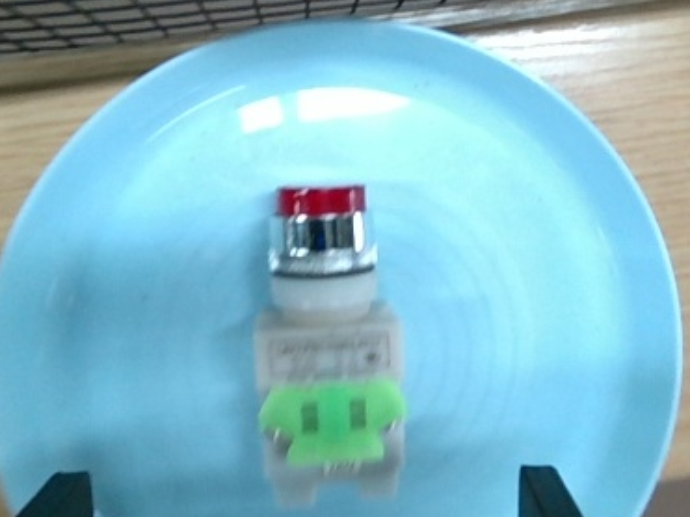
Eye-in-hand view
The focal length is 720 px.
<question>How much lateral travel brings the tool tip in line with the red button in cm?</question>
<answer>0.5 centimeters left</answer>
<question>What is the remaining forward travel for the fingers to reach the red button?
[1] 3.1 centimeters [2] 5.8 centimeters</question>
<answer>1</answer>
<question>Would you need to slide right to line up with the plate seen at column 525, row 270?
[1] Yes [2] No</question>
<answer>1</answer>
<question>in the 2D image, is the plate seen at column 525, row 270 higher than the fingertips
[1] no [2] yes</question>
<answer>2</answer>
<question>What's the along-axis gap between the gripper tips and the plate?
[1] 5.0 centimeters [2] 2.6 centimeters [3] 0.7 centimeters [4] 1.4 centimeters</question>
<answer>1</answer>
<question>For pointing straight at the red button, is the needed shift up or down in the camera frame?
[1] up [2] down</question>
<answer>1</answer>
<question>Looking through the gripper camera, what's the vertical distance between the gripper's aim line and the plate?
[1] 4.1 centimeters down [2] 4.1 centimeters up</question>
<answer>2</answer>
